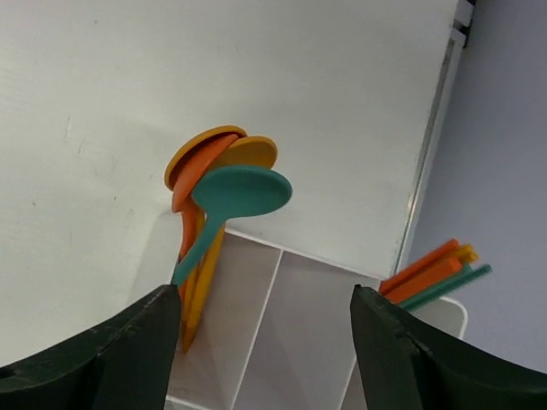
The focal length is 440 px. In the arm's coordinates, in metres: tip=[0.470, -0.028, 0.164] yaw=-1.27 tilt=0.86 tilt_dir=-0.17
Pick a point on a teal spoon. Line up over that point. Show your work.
Teal spoon: pixel (230, 192)
Where the gripper would land: (191, 259)
Error right in the picture ~ 0.003 m
Error up in the picture ~ 0.035 m
Picture right, in the arm's axes = (cos(yaw), sin(yaw)) = (cos(-1.27), sin(-1.27)) = (0.296, -0.955)
Picture up, in the arm's axes = (-sin(yaw), cos(yaw)) = (0.955, 0.296)
Move = error right * picture right + error up * picture up = 0.003 * (0.296, -0.955) + 0.035 * (0.955, 0.296) = (0.034, 0.007) m
Target = tip + move = (0.470, -0.028) + (0.034, 0.007) = (0.504, -0.021) m
Distance to move = sqrt(0.034**2 + 0.007**2) = 0.035 m
Lined up before the move (within 0.02 m)? 0.035 >= 0.02, so no
